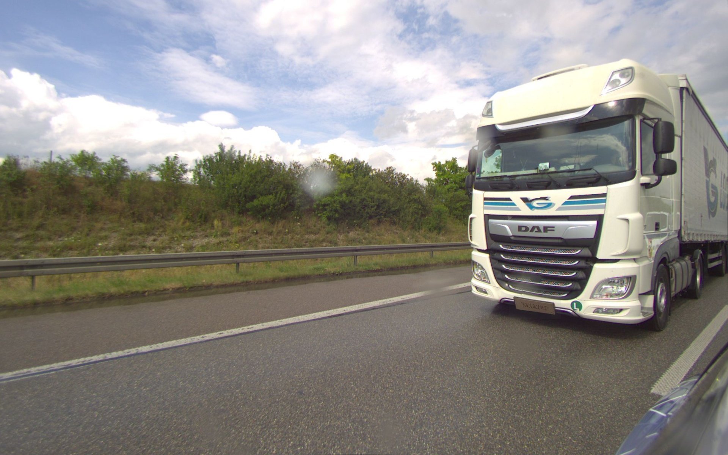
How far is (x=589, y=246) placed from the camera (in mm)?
5057

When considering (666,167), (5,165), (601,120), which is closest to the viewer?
(601,120)

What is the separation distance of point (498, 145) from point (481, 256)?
1828 mm

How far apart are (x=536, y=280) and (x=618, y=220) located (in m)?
1.35

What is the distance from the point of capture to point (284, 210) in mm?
19574

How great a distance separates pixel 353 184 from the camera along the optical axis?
22.9 meters

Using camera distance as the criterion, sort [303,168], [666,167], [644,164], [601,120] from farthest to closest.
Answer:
1. [303,168]
2. [666,167]
3. [601,120]
4. [644,164]

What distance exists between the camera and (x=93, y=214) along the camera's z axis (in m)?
14.0

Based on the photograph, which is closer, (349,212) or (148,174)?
(148,174)

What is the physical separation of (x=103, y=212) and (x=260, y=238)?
236 inches

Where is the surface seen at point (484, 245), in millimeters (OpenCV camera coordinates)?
(2084, 366, 6255)

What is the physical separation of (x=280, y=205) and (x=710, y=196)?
1526 centimetres

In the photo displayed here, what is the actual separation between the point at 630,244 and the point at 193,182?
51.4 ft

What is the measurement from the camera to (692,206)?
690 centimetres

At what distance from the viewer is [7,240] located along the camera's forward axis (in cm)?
1152

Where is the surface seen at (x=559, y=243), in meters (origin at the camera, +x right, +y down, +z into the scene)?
(2.85, 0.28, 5.37)

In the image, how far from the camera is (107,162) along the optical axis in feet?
52.9

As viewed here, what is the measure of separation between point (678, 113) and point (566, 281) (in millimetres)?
3270

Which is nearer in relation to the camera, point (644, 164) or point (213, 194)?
point (644, 164)

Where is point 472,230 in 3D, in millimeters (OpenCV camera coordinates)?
(1950, 121, 6494)

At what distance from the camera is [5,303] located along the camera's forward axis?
21.2 feet

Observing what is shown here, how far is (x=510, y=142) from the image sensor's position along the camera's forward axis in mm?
6263

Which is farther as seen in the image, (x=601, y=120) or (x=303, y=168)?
(x=303, y=168)
